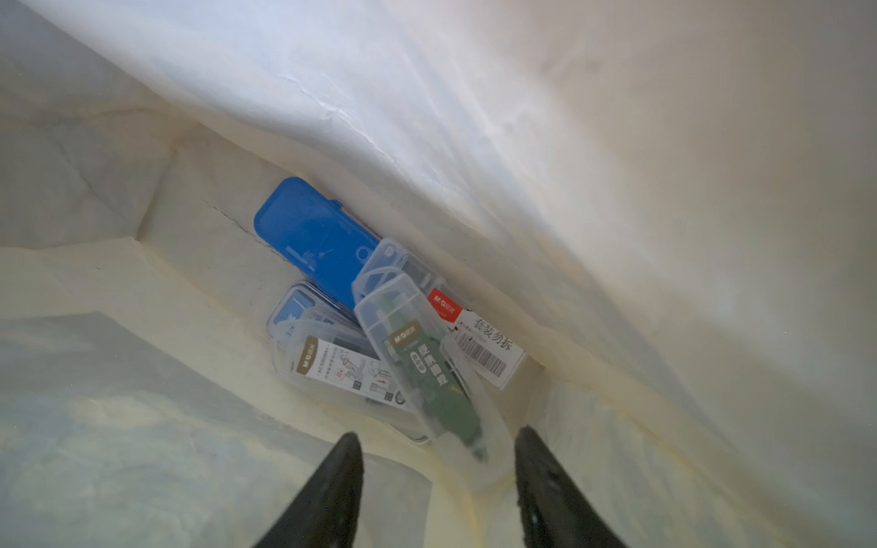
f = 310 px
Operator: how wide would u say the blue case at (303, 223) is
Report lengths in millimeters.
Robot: 48 millimeters
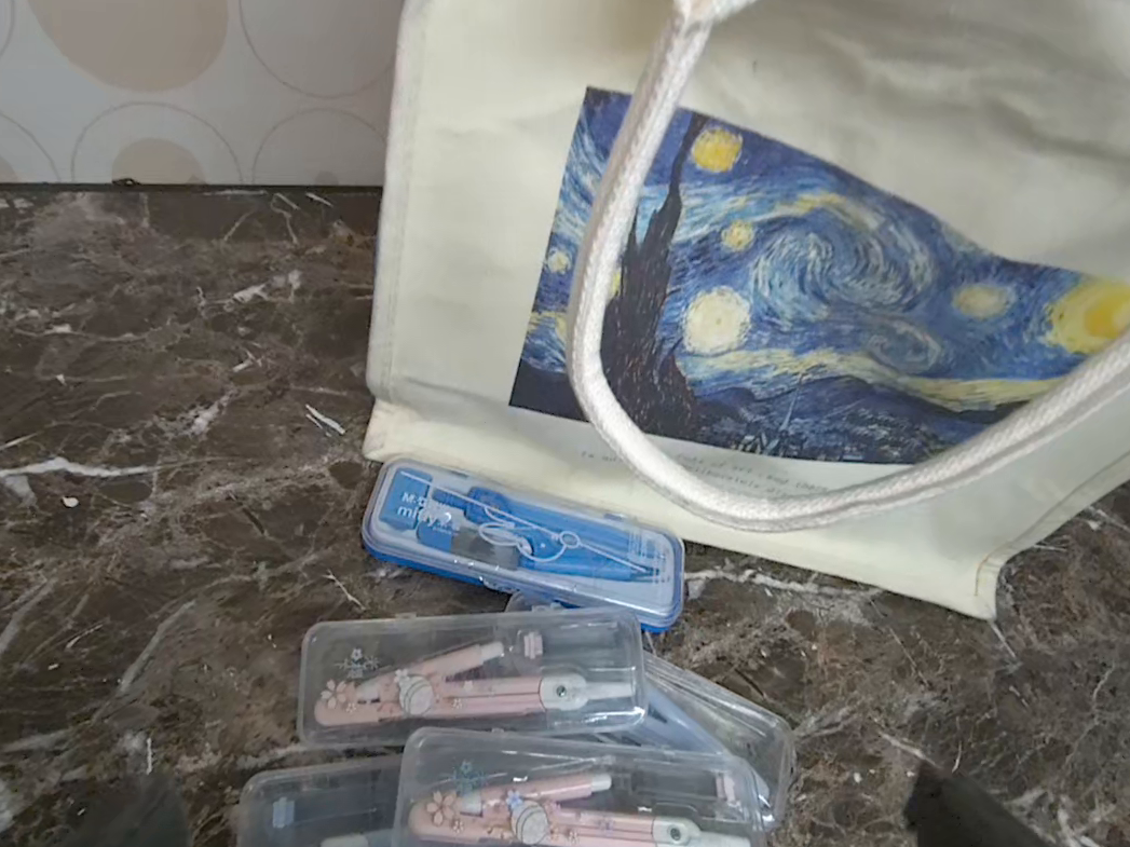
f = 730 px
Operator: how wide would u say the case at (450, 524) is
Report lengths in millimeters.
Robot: 47 millimeters
